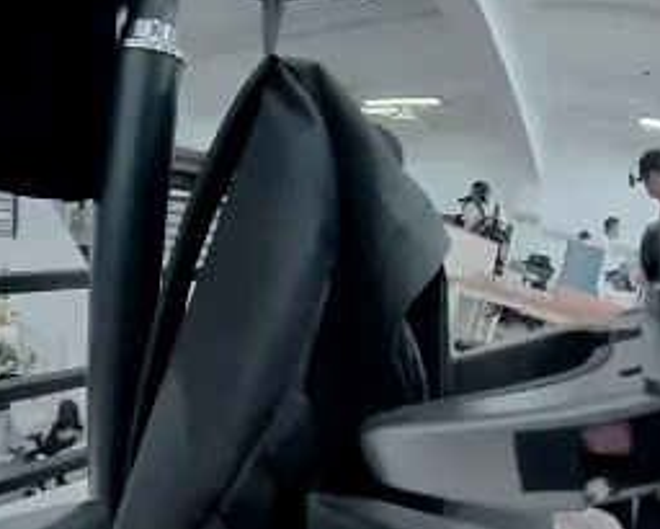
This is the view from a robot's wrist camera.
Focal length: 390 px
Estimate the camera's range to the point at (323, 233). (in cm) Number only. 14.1
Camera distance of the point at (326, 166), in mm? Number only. 147
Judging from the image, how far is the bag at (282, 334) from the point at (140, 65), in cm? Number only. 17.3
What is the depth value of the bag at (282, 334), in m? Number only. 0.129
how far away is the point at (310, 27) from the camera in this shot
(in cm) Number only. 440.4
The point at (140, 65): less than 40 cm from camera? yep
